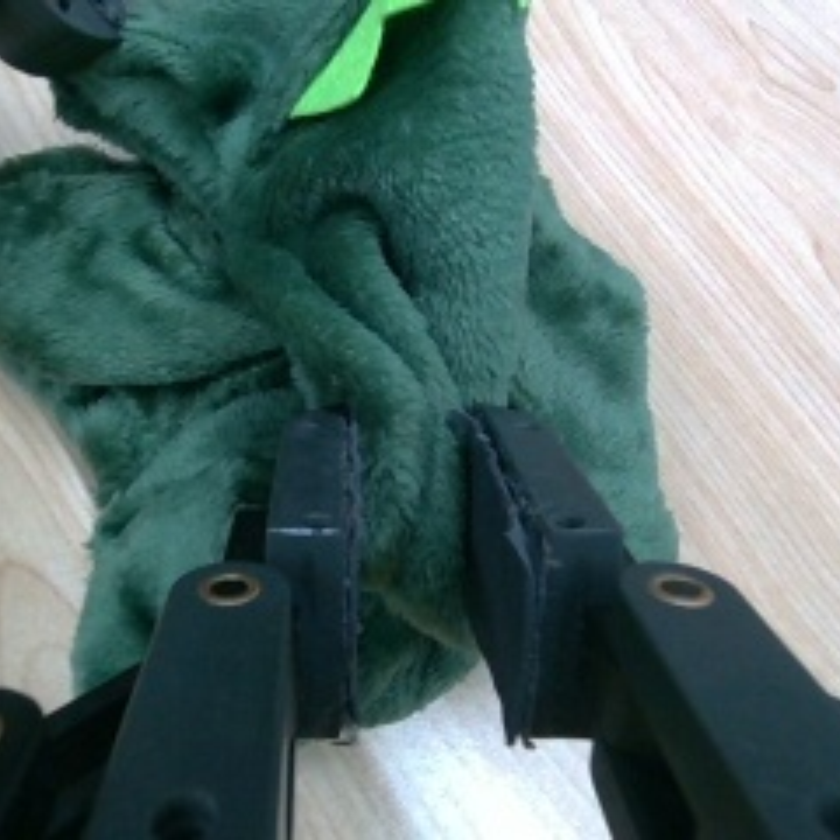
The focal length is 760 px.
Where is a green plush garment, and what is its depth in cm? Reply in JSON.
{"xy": [463, 316], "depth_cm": 10.4}
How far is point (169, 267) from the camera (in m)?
0.159
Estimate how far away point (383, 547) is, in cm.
9.5
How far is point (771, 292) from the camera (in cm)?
20.8
